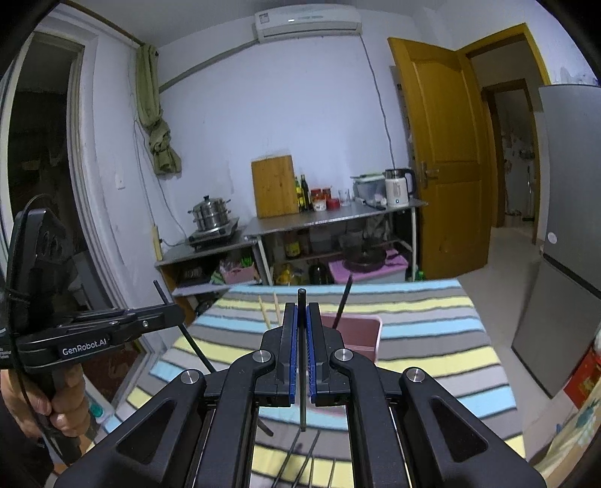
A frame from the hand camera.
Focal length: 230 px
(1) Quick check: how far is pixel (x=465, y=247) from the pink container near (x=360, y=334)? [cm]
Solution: Roughly 182 cm.
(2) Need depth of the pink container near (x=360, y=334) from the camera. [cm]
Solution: Roughly 33 cm.
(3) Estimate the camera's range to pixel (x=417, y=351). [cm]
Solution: Roughly 37 cm.
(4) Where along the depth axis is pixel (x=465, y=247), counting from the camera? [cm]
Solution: Roughly 158 cm.
